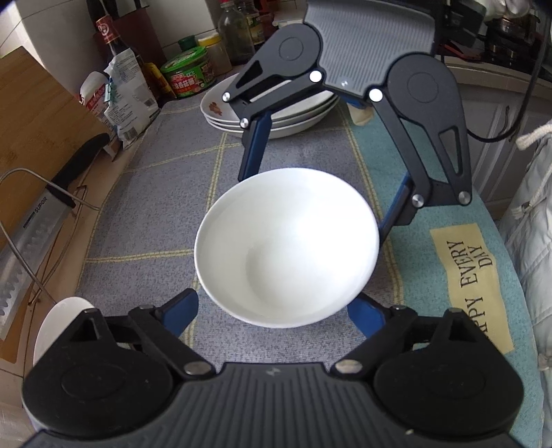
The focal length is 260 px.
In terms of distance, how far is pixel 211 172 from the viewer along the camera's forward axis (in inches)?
11.40

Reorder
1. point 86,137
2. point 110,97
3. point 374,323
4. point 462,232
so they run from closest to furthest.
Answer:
point 374,323 → point 462,232 → point 86,137 → point 110,97

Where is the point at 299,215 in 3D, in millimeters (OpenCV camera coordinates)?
(16, -10, 166)

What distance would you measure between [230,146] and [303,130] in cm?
9.4

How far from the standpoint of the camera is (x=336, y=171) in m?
0.255

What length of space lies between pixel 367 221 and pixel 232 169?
0.192 metres

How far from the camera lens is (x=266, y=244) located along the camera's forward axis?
6.84 inches

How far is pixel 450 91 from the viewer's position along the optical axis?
0.312 ft

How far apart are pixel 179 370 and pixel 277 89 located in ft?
0.521

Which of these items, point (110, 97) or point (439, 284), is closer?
point (439, 284)

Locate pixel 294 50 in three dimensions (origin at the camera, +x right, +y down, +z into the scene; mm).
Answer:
(13, -112, 132)

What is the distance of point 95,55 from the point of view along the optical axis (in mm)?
358

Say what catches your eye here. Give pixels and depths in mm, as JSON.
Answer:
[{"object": "packet", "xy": [128, 100], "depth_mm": 359}, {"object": "teal towel", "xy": [476, 262], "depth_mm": 163}, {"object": "plain white bowl", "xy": [286, 248], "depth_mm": 168}, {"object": "green can", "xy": [188, 71], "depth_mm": 408}]

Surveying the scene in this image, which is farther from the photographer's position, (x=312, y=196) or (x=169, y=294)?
(x=169, y=294)

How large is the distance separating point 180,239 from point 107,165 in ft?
0.887

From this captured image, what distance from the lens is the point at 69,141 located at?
0.258m

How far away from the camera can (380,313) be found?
0.100 m

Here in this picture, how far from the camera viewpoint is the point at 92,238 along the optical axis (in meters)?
0.273
